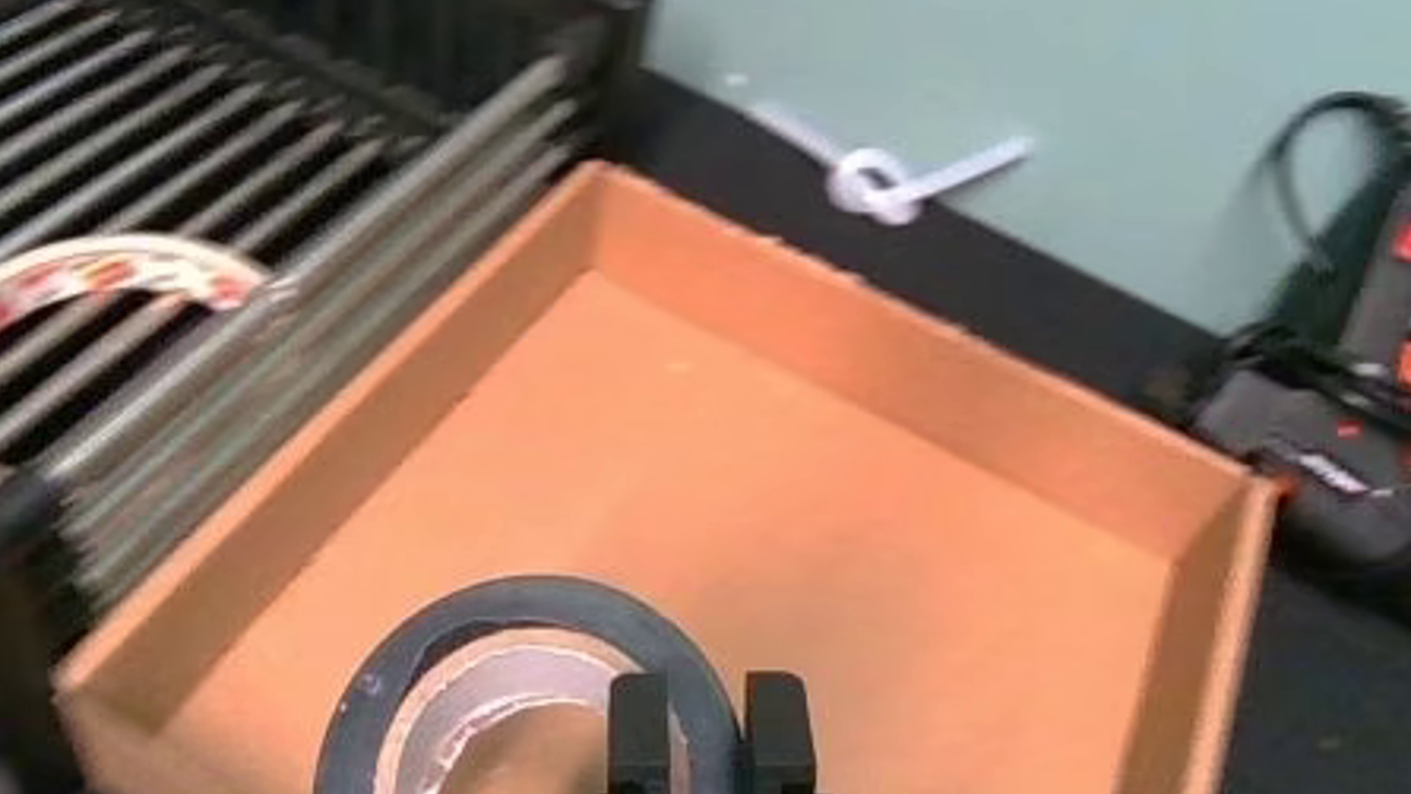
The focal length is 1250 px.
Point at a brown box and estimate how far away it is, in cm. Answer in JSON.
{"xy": [1004, 574], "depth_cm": 32.6}
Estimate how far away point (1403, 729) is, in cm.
31.0
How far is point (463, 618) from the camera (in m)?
0.186
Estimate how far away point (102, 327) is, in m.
0.335
